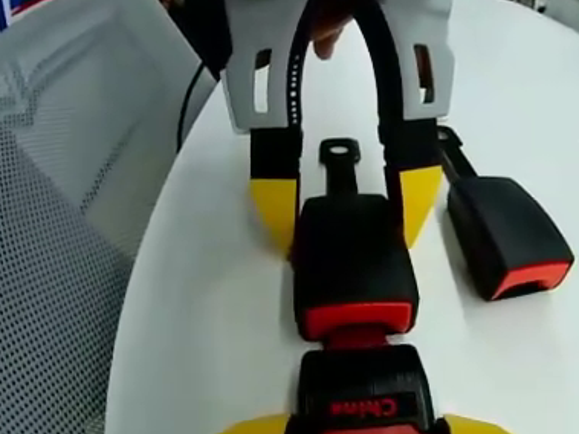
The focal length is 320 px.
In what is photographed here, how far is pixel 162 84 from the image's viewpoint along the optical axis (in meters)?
0.32

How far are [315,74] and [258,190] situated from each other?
261 mm

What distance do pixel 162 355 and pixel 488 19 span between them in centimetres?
93.0

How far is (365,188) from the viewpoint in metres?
0.21

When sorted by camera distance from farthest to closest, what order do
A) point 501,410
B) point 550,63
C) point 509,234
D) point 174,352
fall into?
1. point 550,63
2. point 174,352
3. point 509,234
4. point 501,410

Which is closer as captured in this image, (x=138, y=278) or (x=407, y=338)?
(x=407, y=338)

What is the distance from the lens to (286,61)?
0.414 ft

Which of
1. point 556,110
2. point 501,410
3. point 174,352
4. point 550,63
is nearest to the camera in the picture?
point 501,410

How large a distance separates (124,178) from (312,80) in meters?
0.22

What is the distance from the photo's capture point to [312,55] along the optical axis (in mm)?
403

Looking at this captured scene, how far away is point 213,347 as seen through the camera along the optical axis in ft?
0.50

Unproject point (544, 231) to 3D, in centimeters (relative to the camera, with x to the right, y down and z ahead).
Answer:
(13.1, 0.3, 13.1)

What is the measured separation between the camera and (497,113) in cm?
27.1

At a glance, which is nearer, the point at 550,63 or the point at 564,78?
the point at 564,78

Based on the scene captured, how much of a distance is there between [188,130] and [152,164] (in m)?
0.07

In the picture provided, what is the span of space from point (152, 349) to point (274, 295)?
2.99 inches

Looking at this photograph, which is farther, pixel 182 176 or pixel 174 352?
pixel 182 176

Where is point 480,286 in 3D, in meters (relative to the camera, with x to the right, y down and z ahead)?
(0.098, 0.034, 0.144)

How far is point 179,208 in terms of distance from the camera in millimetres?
228

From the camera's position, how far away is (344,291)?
0.417ft

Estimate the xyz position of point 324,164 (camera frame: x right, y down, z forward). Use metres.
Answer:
(0.025, -0.038, 0.233)

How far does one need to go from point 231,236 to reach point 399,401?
5.52 inches

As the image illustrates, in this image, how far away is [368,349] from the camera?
11.4 cm
